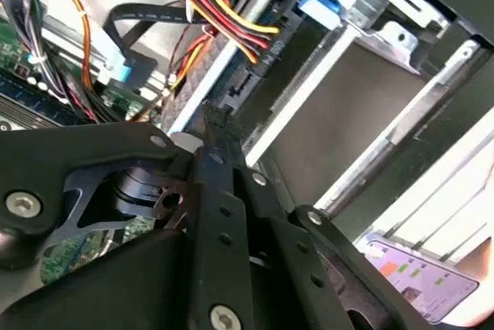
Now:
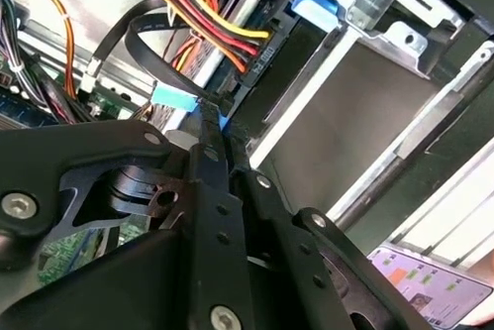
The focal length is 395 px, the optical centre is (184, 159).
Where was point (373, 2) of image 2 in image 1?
[371, 4]
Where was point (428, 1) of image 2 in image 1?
[418, 4]
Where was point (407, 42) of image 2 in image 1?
[399, 39]
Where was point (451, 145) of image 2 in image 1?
[437, 132]
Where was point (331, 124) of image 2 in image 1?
[329, 118]
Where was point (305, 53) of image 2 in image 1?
[309, 48]
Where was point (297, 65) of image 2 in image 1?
[302, 59]
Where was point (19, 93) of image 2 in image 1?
[36, 84]
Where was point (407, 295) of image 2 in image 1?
[398, 289]
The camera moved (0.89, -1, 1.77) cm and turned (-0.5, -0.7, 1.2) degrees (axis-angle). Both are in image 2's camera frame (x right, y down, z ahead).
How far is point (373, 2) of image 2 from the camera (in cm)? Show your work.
Match in image 1: (371, 4)
Lens distortion: small
Corrected for the turn = (371, 4) rotated by (0.5, 0.7, -1.2) degrees = (374, -5)
Shift in y = -5 - 2 = -7 px, too small to triangulate
Depth by eye ≈ 14.7 cm
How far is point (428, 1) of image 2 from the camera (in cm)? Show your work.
Match in image 1: (418, 4)
Lens distortion: small
Corrected for the turn = (418, 4) rotated by (0.5, 0.7, -1.2) degrees = (422, -6)
Shift in y = -6 - 1 = -7 px, too small to triangulate
Depth by eye ≈ 12.9 cm
